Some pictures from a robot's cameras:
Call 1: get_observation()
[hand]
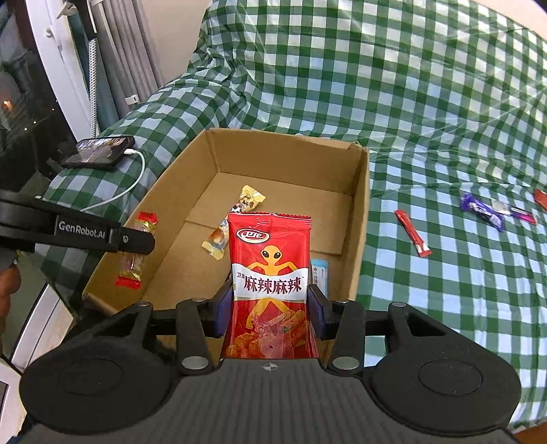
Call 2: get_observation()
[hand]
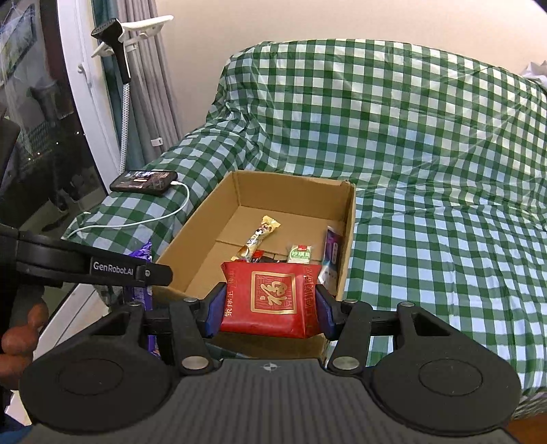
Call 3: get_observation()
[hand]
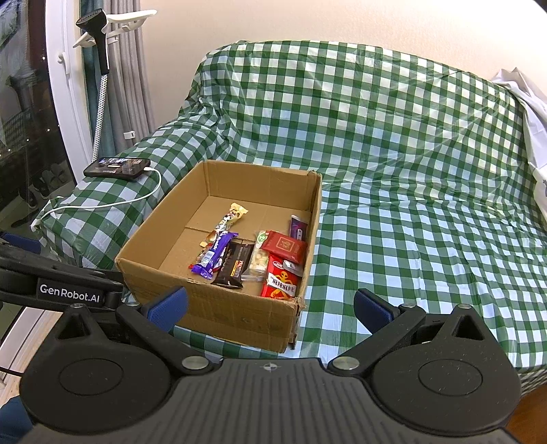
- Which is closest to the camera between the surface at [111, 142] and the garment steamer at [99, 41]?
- the garment steamer at [99, 41]
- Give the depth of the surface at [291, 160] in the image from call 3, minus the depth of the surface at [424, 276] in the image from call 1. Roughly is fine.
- 46 centimetres
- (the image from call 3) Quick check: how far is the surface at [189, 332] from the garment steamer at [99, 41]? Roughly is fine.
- roughly 92 centimetres
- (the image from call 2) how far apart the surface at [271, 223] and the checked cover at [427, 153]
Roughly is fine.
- roughly 52 centimetres
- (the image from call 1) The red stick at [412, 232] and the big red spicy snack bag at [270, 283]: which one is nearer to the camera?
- the big red spicy snack bag
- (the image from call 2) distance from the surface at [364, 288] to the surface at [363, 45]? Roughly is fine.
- roughly 67 centimetres
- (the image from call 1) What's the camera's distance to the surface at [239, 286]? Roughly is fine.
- roughly 14 centimetres
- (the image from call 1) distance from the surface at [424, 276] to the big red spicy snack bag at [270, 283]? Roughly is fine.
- roughly 31 centimetres
